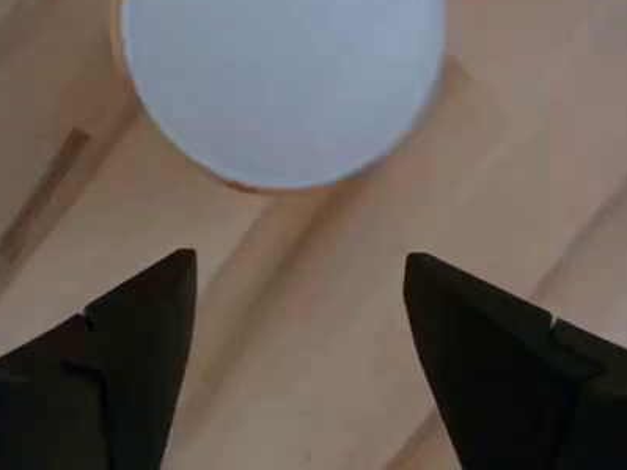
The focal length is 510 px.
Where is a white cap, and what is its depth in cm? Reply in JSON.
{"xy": [283, 30], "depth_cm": 6.4}
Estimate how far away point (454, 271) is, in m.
0.095
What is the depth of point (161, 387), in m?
0.081
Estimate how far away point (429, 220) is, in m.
0.152
